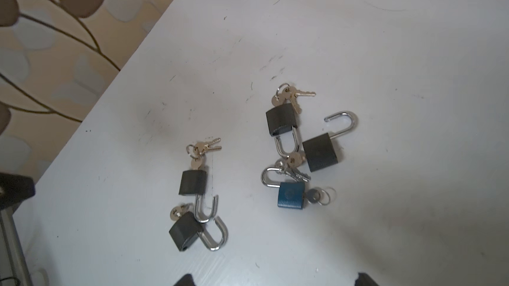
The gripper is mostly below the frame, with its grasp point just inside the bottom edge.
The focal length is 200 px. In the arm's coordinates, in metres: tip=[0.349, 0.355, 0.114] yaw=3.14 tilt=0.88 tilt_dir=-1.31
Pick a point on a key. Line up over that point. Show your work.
Key: pixel (204, 147)
Spot straight below the gripper: (307, 269)
Gap right in the picture ≈ -0.124 m
Gap up in the picture ≈ 0.136 m
Picture right, in the arm's axes = (cos(yaw), sin(yaw)) = (cos(3.14), sin(3.14)) = (-1.000, 0.002)
Picture up, in the arm's axes = (-sin(yaw), cos(yaw)) = (-0.002, -1.000)
Move = gap right × picture right + gap up × picture up = -0.124 × (-1.000, 0.002) + 0.136 × (-0.002, -1.000) = (0.124, -0.136) m
Target = tip + move = (0.349, 0.355) + (0.124, -0.136) = (0.473, 0.219) m
Distance to move = √(0.124² + (-0.136)²) = 0.184 m
Already lined up (within 0.02 m)? 0.184 ≥ 0.02, so no
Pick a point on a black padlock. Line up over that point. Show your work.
Black padlock: pixel (319, 151)
Spot straight below the gripper: (307, 269)
Gap right in the picture ≈ 0.022 m
Gap up in the picture ≈ 0.103 m
Picture right, in the arm's axes = (cos(yaw), sin(yaw)) = (cos(3.14), sin(3.14)) = (-1.000, 0.002)
Picture up, in the arm's axes = (-sin(yaw), cos(yaw)) = (-0.002, -1.000)
Move = gap right × picture right + gap up × picture up = 0.022 × (-1.000, 0.002) + 0.103 × (-0.002, -1.000) = (-0.022, -0.103) m
Target = tip + move = (0.349, 0.355) + (-0.022, -0.103) = (0.327, 0.252) m
Distance to move = √((-0.022)² + (-0.103)²) = 0.105 m
Already lined up (within 0.02 m)? 0.105 ≥ 0.02, so no
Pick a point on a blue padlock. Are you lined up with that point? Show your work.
Blue padlock: pixel (291, 189)
Spot straight below the gripper: (307, 269)
Gap right in the picture ≈ -0.009 m
Gap up in the picture ≈ 0.070 m
Picture right, in the arm's axes = (cos(yaw), sin(yaw)) = (cos(3.14), sin(3.14)) = (-1.000, 0.002)
Picture up, in the arm's axes = (-sin(yaw), cos(yaw)) = (-0.002, -1.000)
Move = gap right × picture right + gap up × picture up = -0.009 × (-1.000, 0.002) + 0.070 × (-0.002, -1.000) = (0.009, -0.070) m
Target = tip + move = (0.349, 0.355) + (0.009, -0.070) = (0.358, 0.285) m
Distance to move = √(0.009² + (-0.070)²) = 0.071 m
Lined up (within 0.02 m)? 0.071 ≥ 0.02, so no
